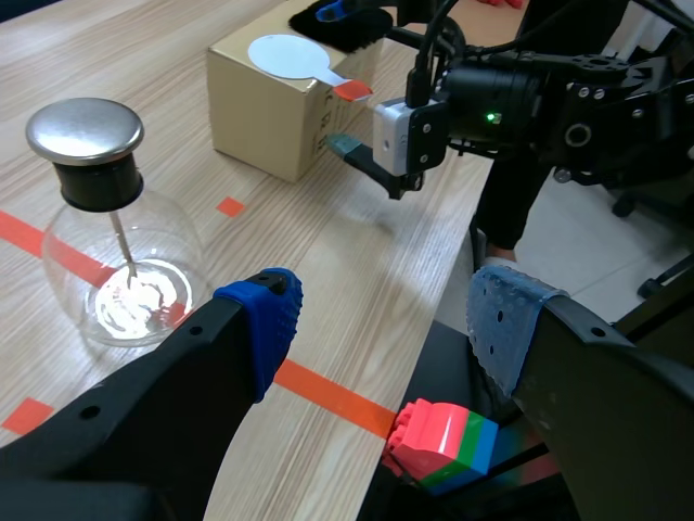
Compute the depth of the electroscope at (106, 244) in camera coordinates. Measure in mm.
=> 227
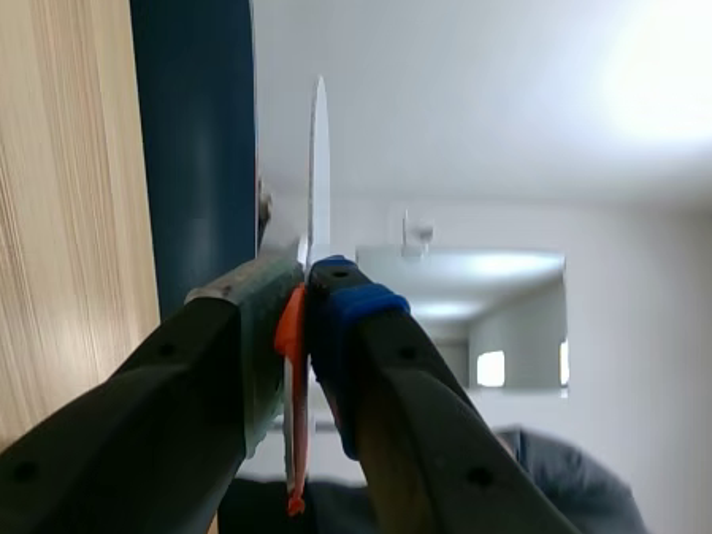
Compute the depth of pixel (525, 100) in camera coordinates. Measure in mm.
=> 1858
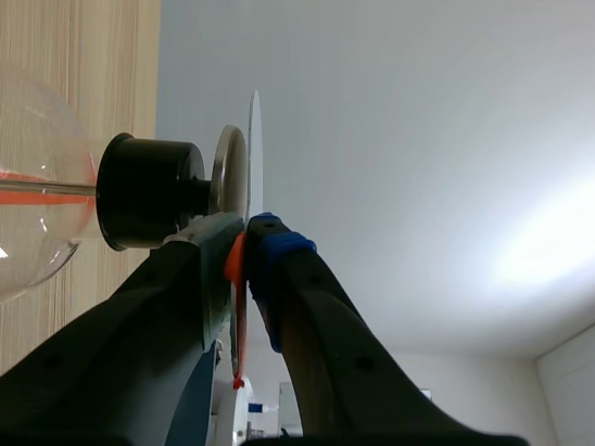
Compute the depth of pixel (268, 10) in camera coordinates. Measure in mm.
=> 883
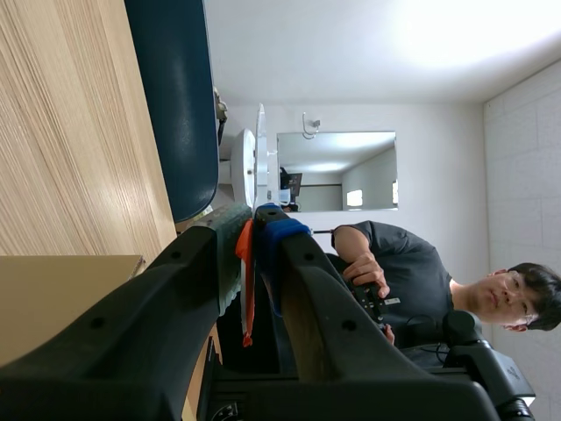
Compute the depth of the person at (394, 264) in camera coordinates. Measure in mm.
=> 1043
